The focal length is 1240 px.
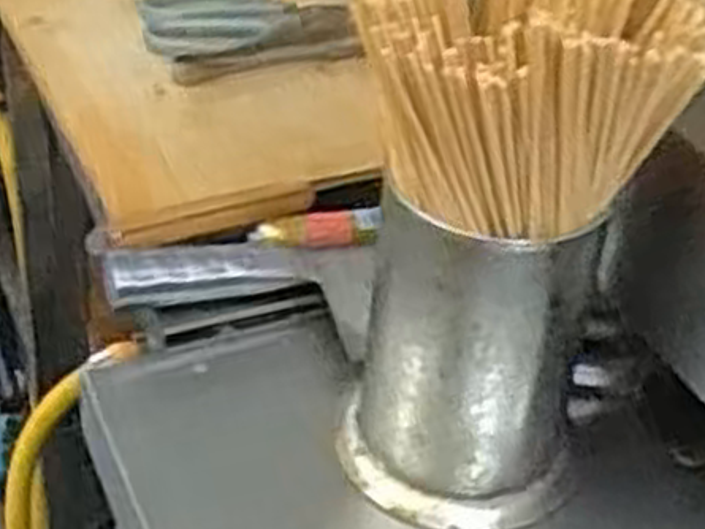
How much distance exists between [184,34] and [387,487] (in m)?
0.401

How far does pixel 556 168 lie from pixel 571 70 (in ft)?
0.167

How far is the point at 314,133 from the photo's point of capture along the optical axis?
771mm

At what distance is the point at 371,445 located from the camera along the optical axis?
59.9 cm

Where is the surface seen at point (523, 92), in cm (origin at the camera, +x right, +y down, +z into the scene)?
(6.0, -6.0, 42.8)

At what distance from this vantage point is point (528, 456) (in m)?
0.575

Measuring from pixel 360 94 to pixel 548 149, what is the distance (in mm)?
379

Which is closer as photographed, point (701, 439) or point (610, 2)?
point (610, 2)

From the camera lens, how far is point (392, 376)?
571 mm

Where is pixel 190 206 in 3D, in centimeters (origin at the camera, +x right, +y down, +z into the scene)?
(-9.1, -3.3, 70.0)

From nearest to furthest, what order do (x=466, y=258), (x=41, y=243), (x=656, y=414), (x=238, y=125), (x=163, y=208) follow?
(x=466, y=258), (x=656, y=414), (x=163, y=208), (x=238, y=125), (x=41, y=243)

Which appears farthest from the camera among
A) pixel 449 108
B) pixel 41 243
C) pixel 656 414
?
pixel 41 243

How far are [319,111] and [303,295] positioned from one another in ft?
0.540

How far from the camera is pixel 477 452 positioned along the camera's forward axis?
55.9 centimetres

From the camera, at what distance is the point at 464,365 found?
0.522 meters

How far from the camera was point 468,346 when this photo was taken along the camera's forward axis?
0.515 metres

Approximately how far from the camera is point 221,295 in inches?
26.43

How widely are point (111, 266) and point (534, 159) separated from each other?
11.26 inches

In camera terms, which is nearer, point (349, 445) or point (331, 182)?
point (349, 445)

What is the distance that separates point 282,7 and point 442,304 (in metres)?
0.433

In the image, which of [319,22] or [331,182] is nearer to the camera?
[331,182]

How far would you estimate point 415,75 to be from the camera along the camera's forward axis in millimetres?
422

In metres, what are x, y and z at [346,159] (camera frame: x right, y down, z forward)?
(-0.004, -0.064, 0.748)
